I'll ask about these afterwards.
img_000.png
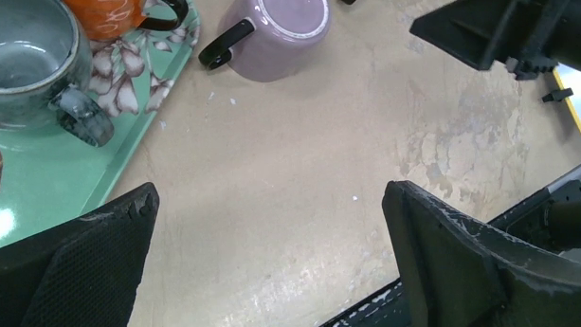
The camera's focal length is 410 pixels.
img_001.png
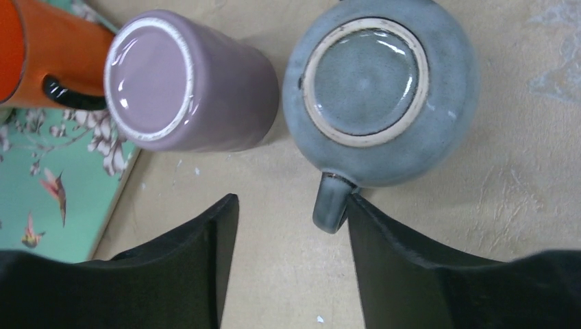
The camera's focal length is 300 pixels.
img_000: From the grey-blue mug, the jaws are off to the right as seen in the photo.
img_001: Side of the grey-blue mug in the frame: right.
